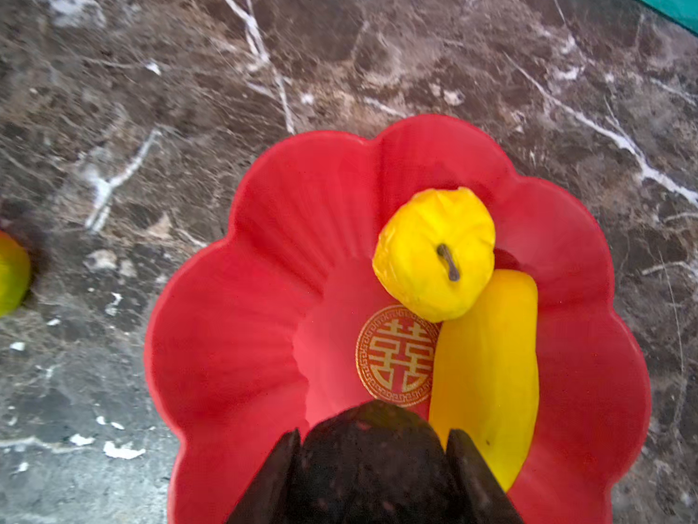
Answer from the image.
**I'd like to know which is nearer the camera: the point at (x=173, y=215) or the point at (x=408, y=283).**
The point at (x=408, y=283).

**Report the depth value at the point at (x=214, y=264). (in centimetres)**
15.8cm.

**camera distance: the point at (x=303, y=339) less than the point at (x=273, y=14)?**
Yes.

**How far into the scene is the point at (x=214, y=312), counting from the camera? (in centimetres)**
16.3cm.

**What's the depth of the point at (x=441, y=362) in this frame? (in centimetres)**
18.4cm.

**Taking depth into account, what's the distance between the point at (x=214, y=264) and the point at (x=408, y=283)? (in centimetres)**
9.4cm.

